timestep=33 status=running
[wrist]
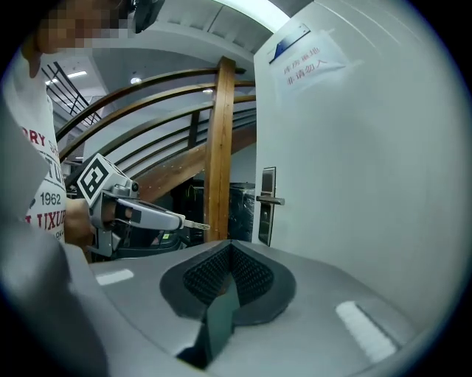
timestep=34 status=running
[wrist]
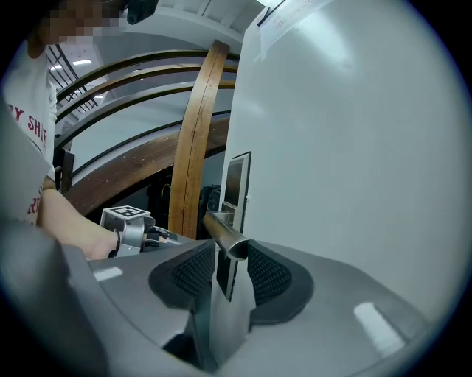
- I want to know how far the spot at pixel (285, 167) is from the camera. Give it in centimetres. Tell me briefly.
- The camera is 13.0 cm from the spot at pixel (285, 167).
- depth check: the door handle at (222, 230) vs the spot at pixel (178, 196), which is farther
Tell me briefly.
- It would be the spot at pixel (178, 196).
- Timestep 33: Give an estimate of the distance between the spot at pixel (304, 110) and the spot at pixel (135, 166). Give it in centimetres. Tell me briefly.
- roughly 237.8 cm
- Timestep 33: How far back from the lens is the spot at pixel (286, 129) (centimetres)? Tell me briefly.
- Estimated at 37.9 cm.
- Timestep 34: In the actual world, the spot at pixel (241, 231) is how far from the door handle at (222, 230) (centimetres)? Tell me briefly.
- The distance is about 8.4 cm.
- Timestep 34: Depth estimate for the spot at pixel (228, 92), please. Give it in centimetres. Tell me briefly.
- It's roughly 214.6 cm from the lens.
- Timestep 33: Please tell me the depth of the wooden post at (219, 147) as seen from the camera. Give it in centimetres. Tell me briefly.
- I'd estimate 78.1 cm.
